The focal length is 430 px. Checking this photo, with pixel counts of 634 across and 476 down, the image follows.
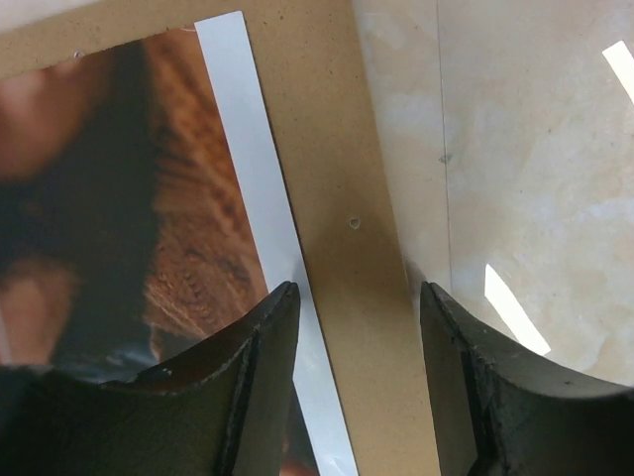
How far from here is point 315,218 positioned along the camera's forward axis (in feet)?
0.492

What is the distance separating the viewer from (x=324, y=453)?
0.177 meters

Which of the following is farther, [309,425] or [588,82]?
[309,425]

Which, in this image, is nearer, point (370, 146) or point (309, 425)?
point (370, 146)

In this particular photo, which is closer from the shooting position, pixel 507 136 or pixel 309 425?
pixel 507 136

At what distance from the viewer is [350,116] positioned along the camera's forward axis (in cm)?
13.8

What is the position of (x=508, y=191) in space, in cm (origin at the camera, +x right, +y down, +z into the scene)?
(6.3, -1.5, 13.4)

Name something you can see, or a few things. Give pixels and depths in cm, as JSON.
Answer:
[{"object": "glossy counter", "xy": [577, 297], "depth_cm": 13.7}]

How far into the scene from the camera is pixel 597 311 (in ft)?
0.448

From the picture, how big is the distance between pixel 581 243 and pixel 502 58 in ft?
0.212

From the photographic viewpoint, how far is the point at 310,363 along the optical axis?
0.167 m

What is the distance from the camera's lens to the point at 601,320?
0.449 feet

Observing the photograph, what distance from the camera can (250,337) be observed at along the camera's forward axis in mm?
95

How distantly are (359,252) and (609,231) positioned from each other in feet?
0.271

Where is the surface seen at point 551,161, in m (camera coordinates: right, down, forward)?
(0.074, -0.024, 0.128)

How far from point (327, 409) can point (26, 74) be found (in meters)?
0.167

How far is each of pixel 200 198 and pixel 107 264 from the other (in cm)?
5.1

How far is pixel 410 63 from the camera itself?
5.18 inches
